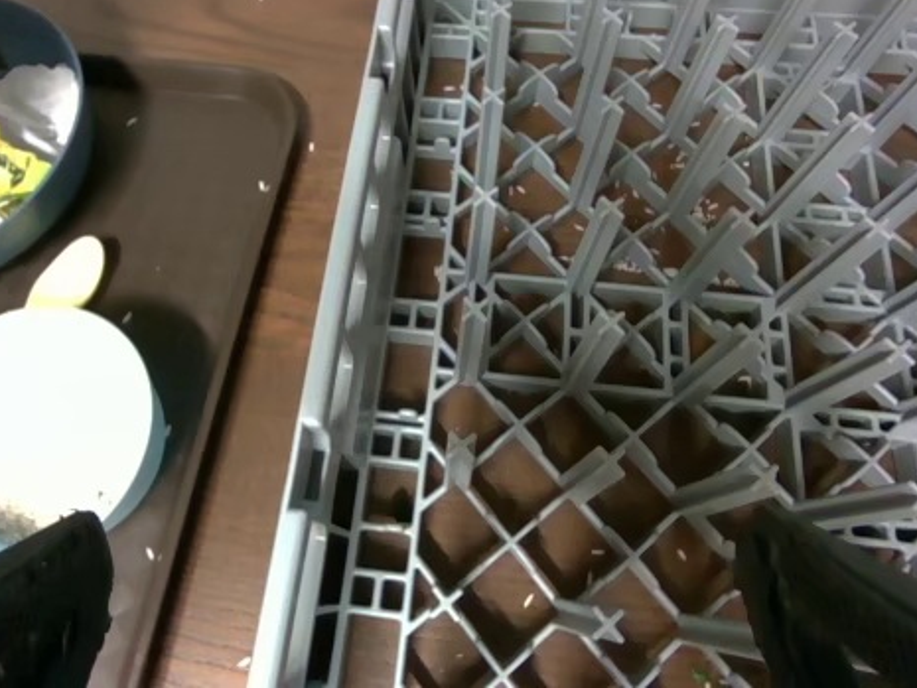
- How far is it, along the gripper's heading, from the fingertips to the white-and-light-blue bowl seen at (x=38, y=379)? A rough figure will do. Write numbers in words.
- two hundred nine millimetres
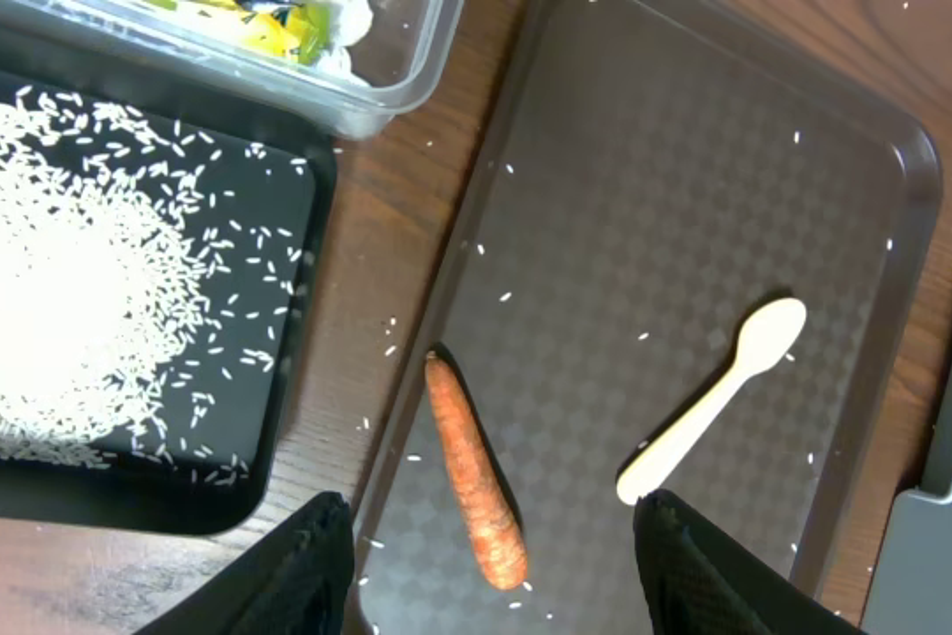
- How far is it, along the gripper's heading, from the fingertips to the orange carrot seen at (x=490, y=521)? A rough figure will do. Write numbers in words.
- one hundred forty-six millimetres
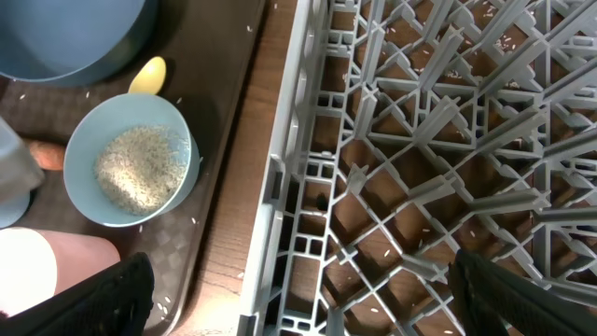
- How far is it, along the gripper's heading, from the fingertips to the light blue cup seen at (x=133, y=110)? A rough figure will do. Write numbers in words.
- two hundred nine millimetres
